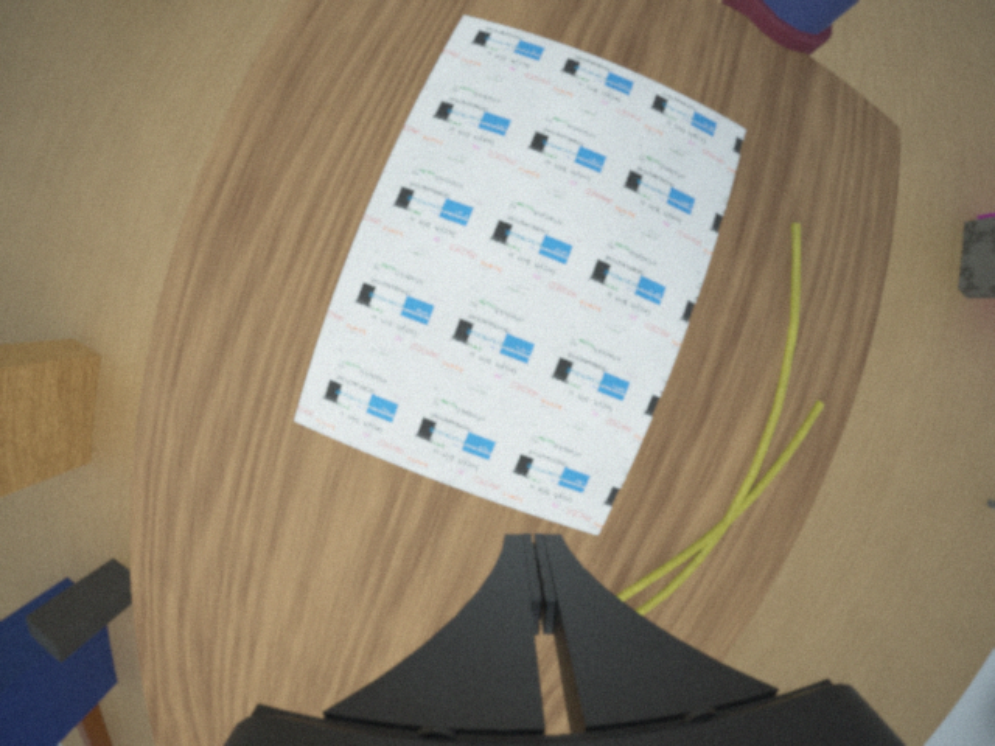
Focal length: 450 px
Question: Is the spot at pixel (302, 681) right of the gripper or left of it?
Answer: left

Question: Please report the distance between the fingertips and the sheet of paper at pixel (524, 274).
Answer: about 7.0 inches

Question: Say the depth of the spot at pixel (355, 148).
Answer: about 9.8 inches

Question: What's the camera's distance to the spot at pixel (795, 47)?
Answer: about 9.2 inches

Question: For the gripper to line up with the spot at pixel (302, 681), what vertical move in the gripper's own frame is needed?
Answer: down: 9.0 inches

